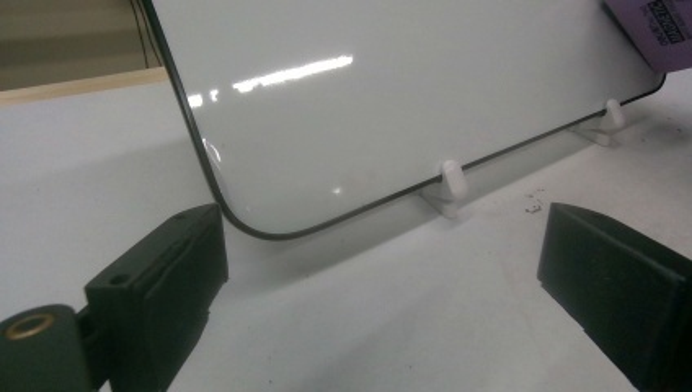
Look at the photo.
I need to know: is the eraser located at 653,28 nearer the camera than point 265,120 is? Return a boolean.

False

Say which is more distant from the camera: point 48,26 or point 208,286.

Point 48,26

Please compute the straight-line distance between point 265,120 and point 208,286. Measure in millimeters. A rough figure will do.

99 mm

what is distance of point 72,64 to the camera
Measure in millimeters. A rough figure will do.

1131 mm

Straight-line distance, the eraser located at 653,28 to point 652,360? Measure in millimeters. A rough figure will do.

309 mm

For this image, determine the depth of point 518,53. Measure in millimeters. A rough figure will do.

232 mm

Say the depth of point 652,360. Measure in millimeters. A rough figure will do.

65 mm

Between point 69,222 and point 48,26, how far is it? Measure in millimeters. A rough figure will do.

1274 mm

